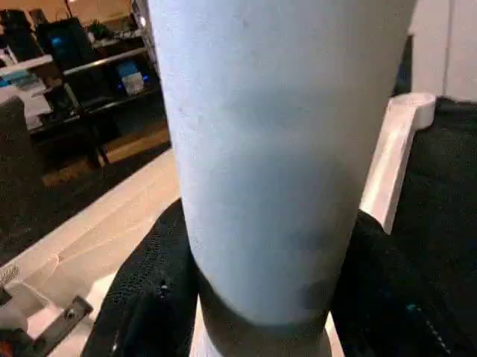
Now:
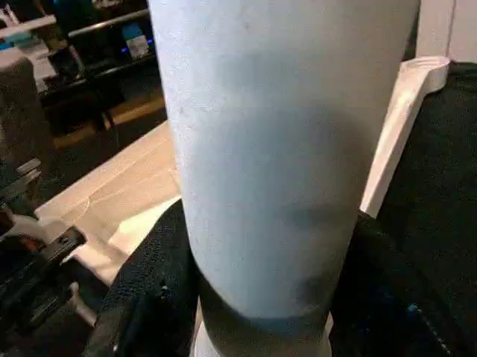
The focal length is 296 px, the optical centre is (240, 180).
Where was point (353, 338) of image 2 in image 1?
on the gripper
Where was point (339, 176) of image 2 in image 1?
on the gripper
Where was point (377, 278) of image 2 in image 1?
on the gripper
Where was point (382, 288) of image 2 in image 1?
on the gripper
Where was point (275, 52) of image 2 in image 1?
moved
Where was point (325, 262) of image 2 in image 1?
on the gripper
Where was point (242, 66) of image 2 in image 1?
moved
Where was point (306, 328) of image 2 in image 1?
on the gripper
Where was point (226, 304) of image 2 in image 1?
on the gripper
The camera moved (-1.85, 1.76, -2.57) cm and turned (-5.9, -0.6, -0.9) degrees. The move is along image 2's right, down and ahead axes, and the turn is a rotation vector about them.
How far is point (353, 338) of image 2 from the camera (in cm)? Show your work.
Match in image 1: it moves with the camera, so can't triangulate
Estimated depth ≈ 7.3 cm
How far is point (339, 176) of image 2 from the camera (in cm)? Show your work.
Match in image 1: it moves with the camera, so can't triangulate
Estimated depth ≈ 5.2 cm
